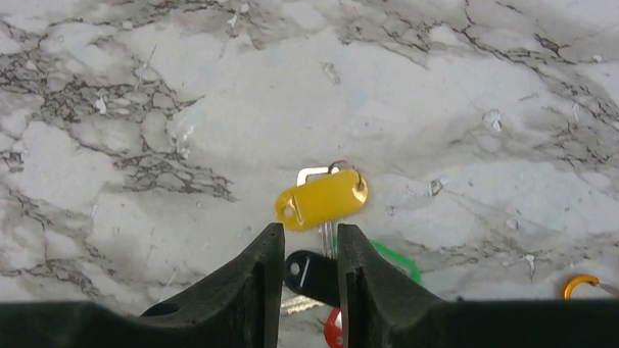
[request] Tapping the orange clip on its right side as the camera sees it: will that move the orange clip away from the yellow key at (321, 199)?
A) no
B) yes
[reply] A
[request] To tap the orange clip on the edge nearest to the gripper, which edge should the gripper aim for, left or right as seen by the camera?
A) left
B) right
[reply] A
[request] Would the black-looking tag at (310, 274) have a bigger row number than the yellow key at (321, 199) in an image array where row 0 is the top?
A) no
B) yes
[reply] B
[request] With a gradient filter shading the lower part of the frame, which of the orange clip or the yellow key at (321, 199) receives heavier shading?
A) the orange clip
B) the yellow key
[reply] A
